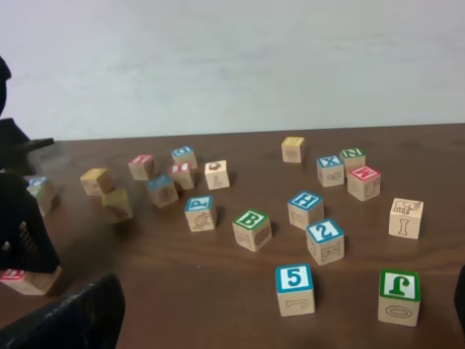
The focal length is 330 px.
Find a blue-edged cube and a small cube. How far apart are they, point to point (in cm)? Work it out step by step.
Blue-edged cube: pixel (307, 203), depth: about 36.4 cm
Small cube: pixel (405, 213), depth: about 33.1 cm
Offset in the image plane: about 9.7 cm
Depth offset = 36.4 - 33.1 = 3.3 cm
Total distance = sqrt(offset in the image plane^2 + depth offset^2) = sqrt(9.7^2 + 3.3^2) = 10.2 cm
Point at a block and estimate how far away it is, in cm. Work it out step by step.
Position in the image: (399, 295)
Opposite edges: (396, 323), (402, 271)
Size in pixels = sqrt((402 - 396)^2 + (323 - 271)^2) = 52 px
Physical size: about 4.1 cm
Depth = focal length * physical size / size in pixels = 330 * 4.1 / 52 = 26.0 cm
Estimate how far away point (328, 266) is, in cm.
32.2
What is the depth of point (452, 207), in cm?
37.8
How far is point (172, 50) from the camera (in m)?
0.579
